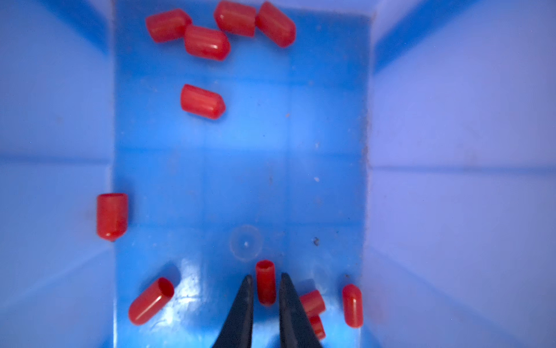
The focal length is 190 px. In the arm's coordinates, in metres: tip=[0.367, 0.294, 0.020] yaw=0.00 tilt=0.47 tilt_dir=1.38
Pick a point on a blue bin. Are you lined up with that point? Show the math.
Blue bin: pixel (371, 169)
Going straight down, the gripper lands at: (270, 284)
Offset right in the image ≈ 0.052 m
Offset up in the image ≈ 0.052 m
Image right, in the arm's axes = (cos(yaw), sin(yaw)) = (cos(0.00), sin(0.00)) = (1.000, 0.000)
Image up, in the arm's axes = (-sin(yaw), cos(yaw)) = (0.000, 1.000)
Move = offset right × image right + offset up × image up = 0.052 × (1.000, 0.000) + 0.052 × (0.000, 1.000) = (0.052, 0.052) m
New position = tip + move = (0.367, 0.294) + (0.052, 0.052) = (0.419, 0.346) m
Length of the move = √(0.052² + 0.052²) = 0.074 m
Lined up (within 0.02 m)? 0.074 ≥ 0.02, so no
